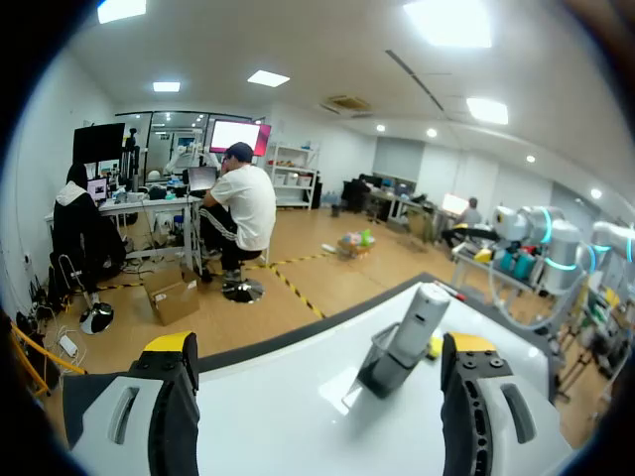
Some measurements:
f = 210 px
Query: Point 159,228 and the probe at 417,319: which is further from the camera?
Result: point 159,228
Query: If you measured from the camera, would point 264,267 or point 366,130 be closer?
Result: point 264,267
Query: Measure the straight-line distance from point 257,192 to the probe at 417,319.
Result: 130 cm
Query: Need to know if point 392,85 is further from the camera than point 257,192. Yes or no?
Result: yes
Query: How far back from the lens is point 177,220?
Result: 247 cm
